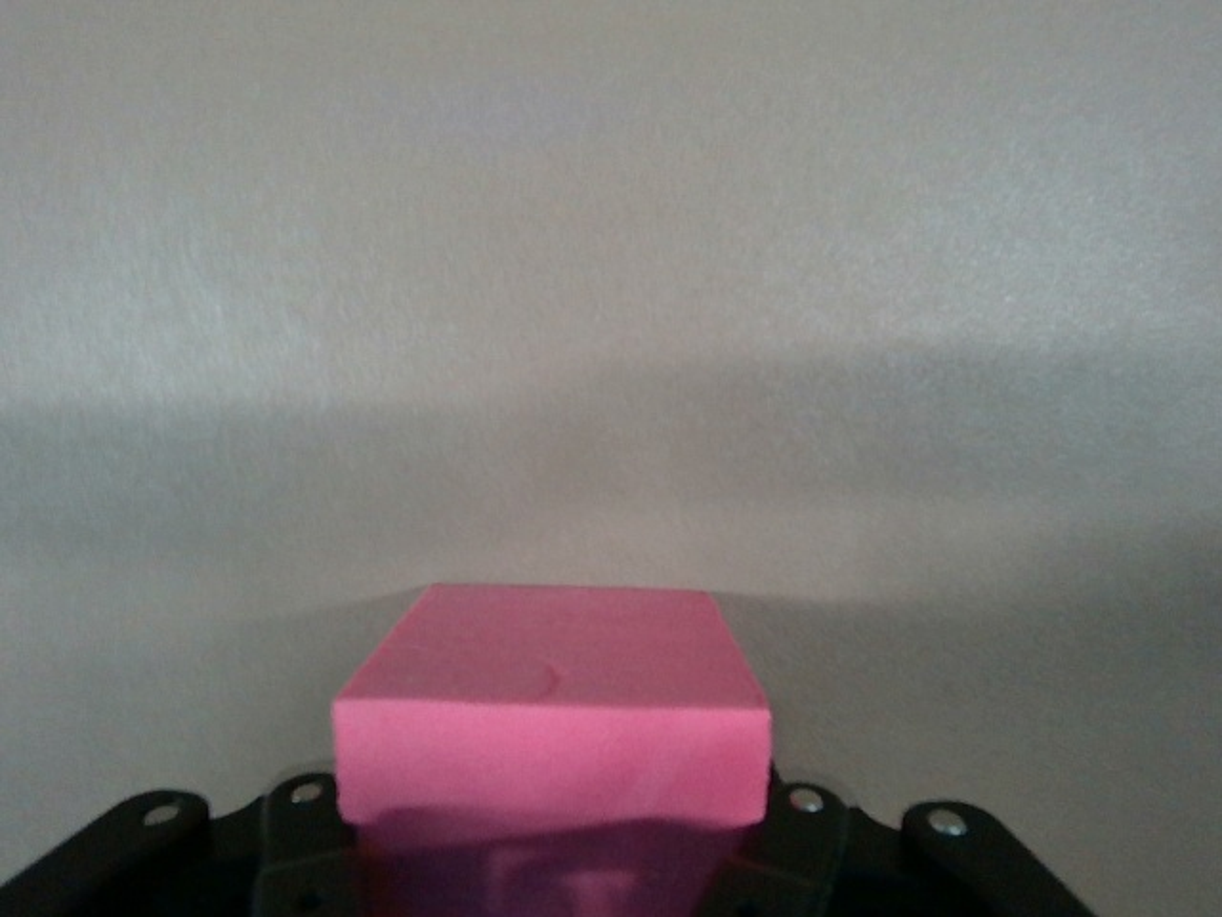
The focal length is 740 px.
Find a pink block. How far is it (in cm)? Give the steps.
Position in the image: (562, 725)
Opposite edges: (337, 750), (770, 750)
Size in pixels = 770 - 337 = 433 px
Physical size ≈ 5.9 cm
Depth = focal length × physical size / size in pixels = 740 × 5.9 / 433 = 10.1 cm
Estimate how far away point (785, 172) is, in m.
0.148
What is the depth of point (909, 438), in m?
0.154
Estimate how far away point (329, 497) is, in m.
0.155
